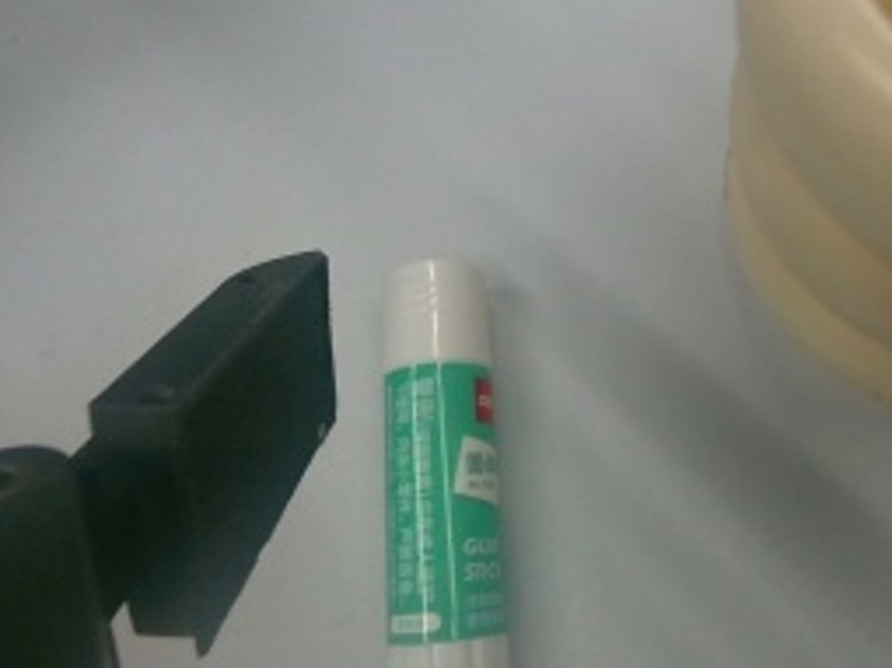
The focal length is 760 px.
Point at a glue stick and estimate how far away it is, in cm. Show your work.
Position in the image: (442, 459)
Endpoints: (386, 463), (498, 463)
Size in the image = 498 - 386 = 112 px
True size ≈ 2.4 cm
Depth = focal length · true size / size in the image = 760 · 2.4 / 112 = 16.3 cm
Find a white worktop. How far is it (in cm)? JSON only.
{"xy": [162, 57], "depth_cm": 25.9}
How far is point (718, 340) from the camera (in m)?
0.186
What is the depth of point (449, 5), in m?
0.243
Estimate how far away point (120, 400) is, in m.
0.064
